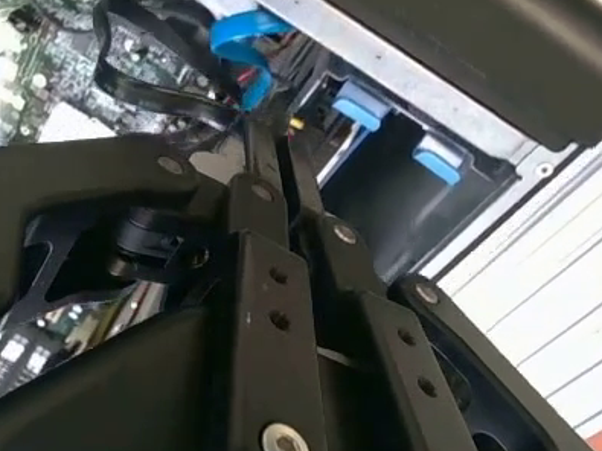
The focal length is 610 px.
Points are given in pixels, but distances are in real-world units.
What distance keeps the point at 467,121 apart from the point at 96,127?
257 mm

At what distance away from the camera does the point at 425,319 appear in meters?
0.118

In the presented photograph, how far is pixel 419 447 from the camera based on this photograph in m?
0.079

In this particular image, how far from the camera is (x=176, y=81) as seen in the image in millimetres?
344

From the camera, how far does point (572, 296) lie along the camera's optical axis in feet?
1.371

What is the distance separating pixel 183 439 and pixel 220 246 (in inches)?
1.63

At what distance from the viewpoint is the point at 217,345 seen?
8.5cm

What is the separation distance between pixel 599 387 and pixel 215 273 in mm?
443

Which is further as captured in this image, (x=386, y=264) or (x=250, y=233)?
(x=386, y=264)

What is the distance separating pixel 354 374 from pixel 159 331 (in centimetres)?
3.2

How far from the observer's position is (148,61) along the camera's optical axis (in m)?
0.338

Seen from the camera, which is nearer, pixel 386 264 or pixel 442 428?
pixel 442 428

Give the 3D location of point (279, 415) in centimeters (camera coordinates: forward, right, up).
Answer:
(7.3, -0.3, -2.2)

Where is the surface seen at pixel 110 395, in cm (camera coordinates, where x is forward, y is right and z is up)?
(7.2, -2.3, -2.0)

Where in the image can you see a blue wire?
(243, 40)

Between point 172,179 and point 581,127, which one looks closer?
point 172,179

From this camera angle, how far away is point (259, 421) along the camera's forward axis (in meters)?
0.070

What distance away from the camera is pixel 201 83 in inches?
13.40
